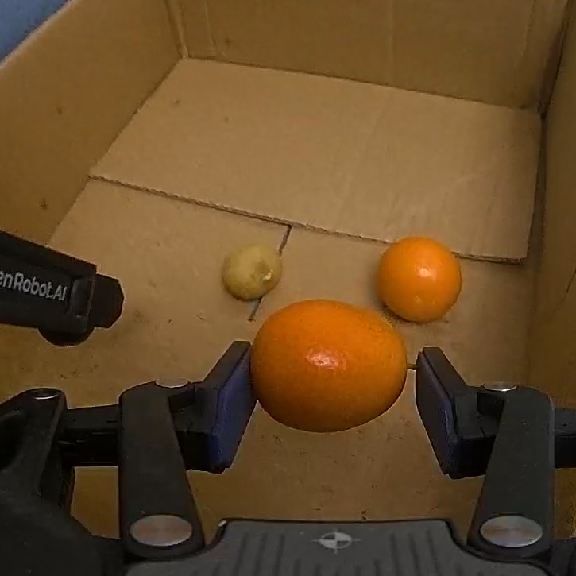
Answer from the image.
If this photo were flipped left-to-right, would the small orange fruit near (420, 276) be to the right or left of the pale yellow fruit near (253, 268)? Left.
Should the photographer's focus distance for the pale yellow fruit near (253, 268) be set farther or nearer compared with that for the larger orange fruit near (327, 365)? Farther.
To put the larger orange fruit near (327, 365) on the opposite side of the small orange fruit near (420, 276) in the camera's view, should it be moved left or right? Right.
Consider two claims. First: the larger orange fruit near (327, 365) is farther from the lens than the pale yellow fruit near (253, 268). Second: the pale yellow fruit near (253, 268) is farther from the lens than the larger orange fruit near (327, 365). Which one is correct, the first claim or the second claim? The second claim.
